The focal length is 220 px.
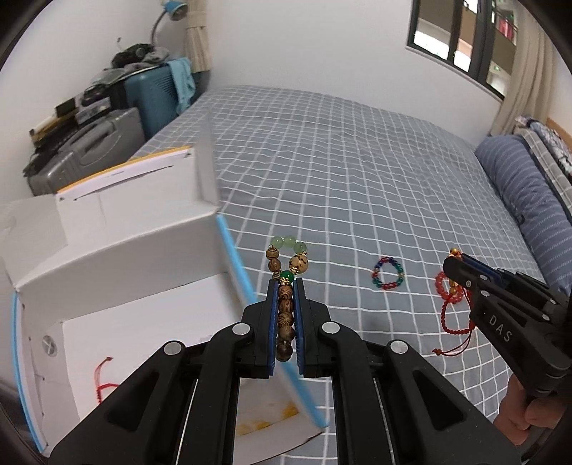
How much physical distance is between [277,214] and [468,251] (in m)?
0.47

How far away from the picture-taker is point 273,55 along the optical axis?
0.80 metres

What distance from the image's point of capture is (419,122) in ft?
2.79

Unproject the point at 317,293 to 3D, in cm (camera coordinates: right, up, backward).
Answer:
(4.9, -8.4, -30.8)

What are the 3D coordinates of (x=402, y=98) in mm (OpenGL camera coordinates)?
(593, 687, -833)

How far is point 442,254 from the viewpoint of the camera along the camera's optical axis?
383mm

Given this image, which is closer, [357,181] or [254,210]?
[254,210]

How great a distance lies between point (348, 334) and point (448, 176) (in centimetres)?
88.0

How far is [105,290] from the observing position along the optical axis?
0.703ft

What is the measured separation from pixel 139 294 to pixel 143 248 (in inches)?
3.94

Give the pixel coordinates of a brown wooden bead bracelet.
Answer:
(286, 314)

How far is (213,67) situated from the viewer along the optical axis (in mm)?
853

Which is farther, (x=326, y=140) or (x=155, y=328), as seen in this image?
(x=326, y=140)

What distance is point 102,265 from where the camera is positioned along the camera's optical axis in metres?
0.19

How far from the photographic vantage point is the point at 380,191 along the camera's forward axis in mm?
512

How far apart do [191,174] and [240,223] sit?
149mm

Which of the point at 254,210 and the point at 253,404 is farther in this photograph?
the point at 254,210

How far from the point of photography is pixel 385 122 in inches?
32.20
